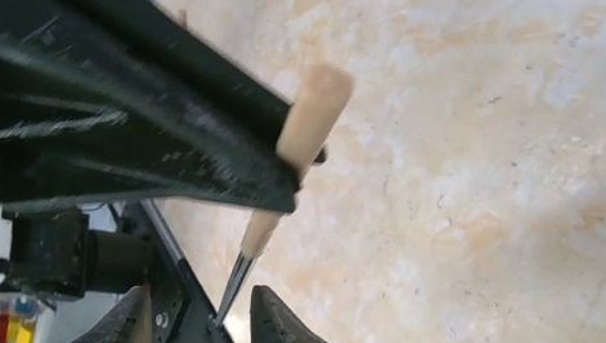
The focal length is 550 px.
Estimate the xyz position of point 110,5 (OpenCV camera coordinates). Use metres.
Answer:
(-0.033, -0.029, 0.093)

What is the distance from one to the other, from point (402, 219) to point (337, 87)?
223 mm

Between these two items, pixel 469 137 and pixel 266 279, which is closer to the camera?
pixel 469 137

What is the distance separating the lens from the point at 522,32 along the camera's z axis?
270 millimetres

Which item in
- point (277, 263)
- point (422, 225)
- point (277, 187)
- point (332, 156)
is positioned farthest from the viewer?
point (277, 263)

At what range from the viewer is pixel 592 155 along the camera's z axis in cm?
23.4

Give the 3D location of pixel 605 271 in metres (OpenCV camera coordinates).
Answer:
(0.111, 0.038, 0.220)

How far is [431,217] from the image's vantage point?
11.31 inches

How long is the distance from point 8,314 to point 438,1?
3.120 ft

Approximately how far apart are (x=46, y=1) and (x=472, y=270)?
225mm

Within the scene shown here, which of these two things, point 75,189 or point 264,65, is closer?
point 75,189

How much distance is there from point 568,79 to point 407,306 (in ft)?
0.41

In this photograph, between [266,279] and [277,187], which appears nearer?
[277,187]

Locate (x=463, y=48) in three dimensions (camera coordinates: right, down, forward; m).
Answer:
(0.078, -0.060, 0.293)

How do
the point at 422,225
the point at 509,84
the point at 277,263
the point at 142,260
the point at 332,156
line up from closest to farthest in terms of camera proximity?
the point at 509,84 < the point at 422,225 < the point at 332,156 < the point at 277,263 < the point at 142,260

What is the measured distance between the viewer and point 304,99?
0.09m

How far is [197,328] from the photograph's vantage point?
446 millimetres

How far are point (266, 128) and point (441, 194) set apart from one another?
0.653 feet

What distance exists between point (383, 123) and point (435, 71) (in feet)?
0.13

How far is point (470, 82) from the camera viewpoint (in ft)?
0.94

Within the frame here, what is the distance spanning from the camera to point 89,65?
88mm

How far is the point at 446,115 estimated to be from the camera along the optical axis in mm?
293

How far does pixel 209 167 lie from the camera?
104mm
